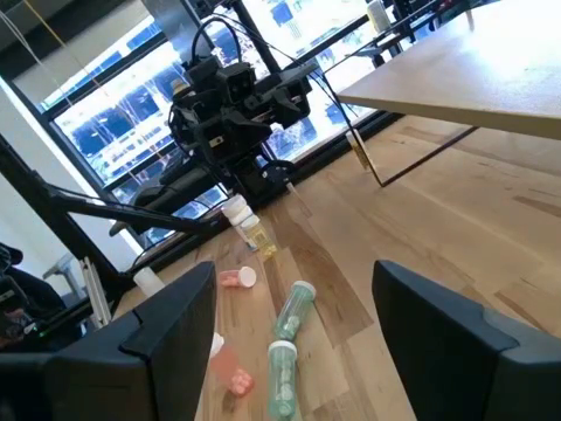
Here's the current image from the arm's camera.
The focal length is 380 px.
Operator: how far is the surface at column 70, row 78 from the surface at column 126, row 102 in real life
(Unit: inches)
Robot: 17.0
Operator: what depth is the surface at column 510, row 201 at
(Unit: inches)
Robot: 15.0
Operator: Check whether the distance from the camera to the surface at column 131, row 276 is below 50 inches. Write 1 for yes and 0 for no.
Robot: 1
Operator: camera distance: the surface at column 160, row 368 less than the surface at column 70, row 78? Write 1 for yes and 0 for no.
Robot: 1
Operator: Between the surface at column 160, row 368 and the surface at column 510, row 201, what's the distance, in inches?
Robot: 16.0
Operator: Which is at a greater distance from the camera, the surface at column 130, row 329 or the surface at column 0, row 63?
Robot: surface at column 0, row 63
